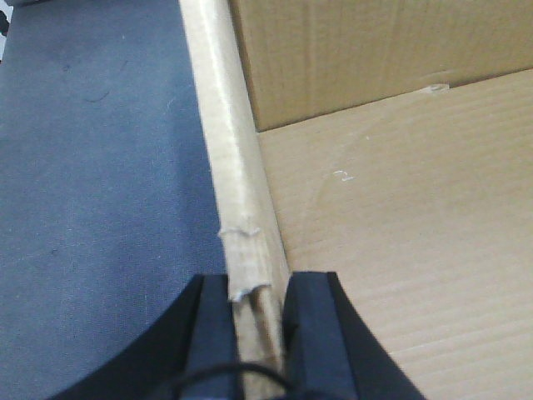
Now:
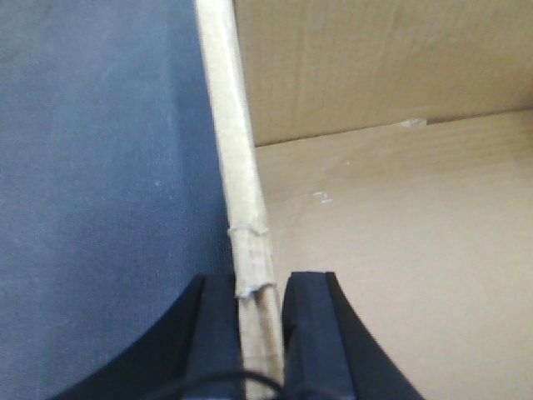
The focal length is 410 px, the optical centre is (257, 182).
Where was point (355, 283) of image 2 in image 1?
[402, 287]
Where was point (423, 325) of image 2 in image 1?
[480, 331]
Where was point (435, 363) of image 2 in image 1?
[496, 371]
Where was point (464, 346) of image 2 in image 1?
[526, 352]
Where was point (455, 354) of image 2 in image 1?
[518, 361]
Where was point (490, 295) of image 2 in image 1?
out of view
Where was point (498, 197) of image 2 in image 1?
out of view
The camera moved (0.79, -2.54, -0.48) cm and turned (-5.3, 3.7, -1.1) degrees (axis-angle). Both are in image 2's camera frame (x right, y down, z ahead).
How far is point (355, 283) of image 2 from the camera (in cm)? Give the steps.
In image 1: (402, 287)
Lens distortion: small
With the camera's turn undone = (402, 287) rotated by (5.3, -3.7, 1.1) degrees = (369, 248)
Disparity in y = 248 - 283 = -35 px
Pixels from centre = 248 - 182 = 66 px
Depth = (focal length * move down - pixels from centre * move ahead) / disparity = (410 * (-2.54) - 66 * (-0.48)) / (-35) = (-1041.4 - (-31.68)) / (-35) = -1009.72 / (-35) = 28.8 cm
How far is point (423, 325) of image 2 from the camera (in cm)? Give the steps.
In image 1: (480, 331)
Lens distortion: small
With the camera's turn undone = (480, 331) rotated by (5.3, -3.7, 1.1) degrees = (439, 289)
Disparity in y = 289 - 325 = -36 px
Pixels from centre = 289 - 182 = 107 px
Depth = (focal length * move down - pixels from centre * move ahead) / disparity = (410 * (-2.54) - 107 * (-0.48)) / (-36) = (-1041.4 - (-51.36)) / (-36) = -990.04 / (-36) = 27.5 cm
